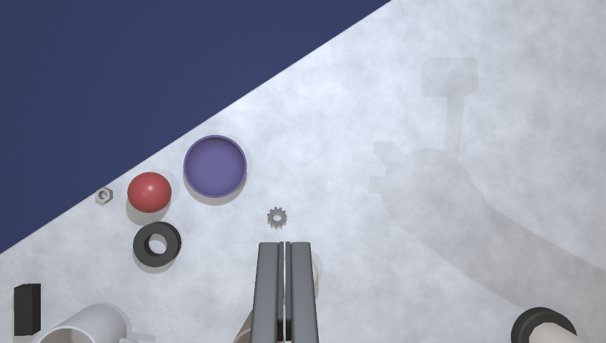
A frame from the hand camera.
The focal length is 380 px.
closer to camera: pixel [553, 75] or the ball at [149, 192]?
the ball at [149, 192]
What's the difference between how far pixel [169, 104] is and how far the gear at [273, 221] is from the camera? Measure in centimeters.
About 72.8 cm further away.
For this image, determine the depth of the nut at [99, 195]. Measure in centimeters.
The nut at [99, 195] sits about 54.0 cm away.
How far away does pixel [521, 179] sit from the point where this was shot? Measure in centimeters.
Looks like 57.0 cm.
If you measured straight from the nut at [99, 195] to pixel [553, 75] with a ruler, what would you get? Measure in centimeters.
Best guess: 69.8 cm.
Please report the distance between the lens and the block at [27, 309]. Measure in centimeters.
Approximately 52.0 cm.
